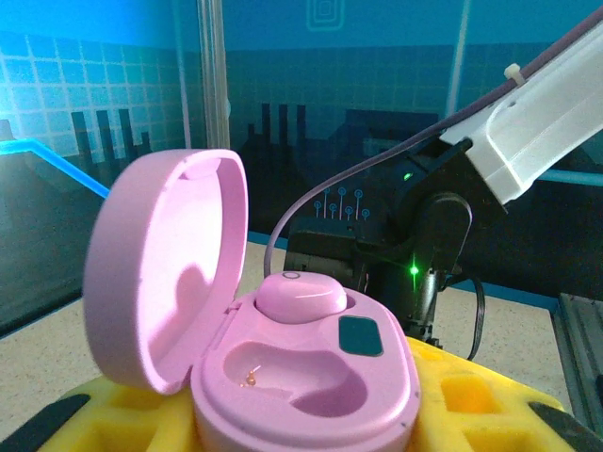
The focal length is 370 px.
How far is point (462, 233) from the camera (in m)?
0.23
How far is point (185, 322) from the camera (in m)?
0.08
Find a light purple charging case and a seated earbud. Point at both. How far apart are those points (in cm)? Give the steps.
Light purple charging case: pixel (275, 386), depth ~ 6.4 cm
Seated earbud: pixel (289, 297), depth ~ 8.0 cm
Offset in the image plane ~ 1.3 cm
Depth offset = 8.0 - 6.4 = 1.6 cm
Distance = sqrt(offset in the image plane**2 + depth offset**2) = sqrt(1.3**2 + 1.6**2) = 2.1 cm
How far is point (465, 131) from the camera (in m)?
0.25
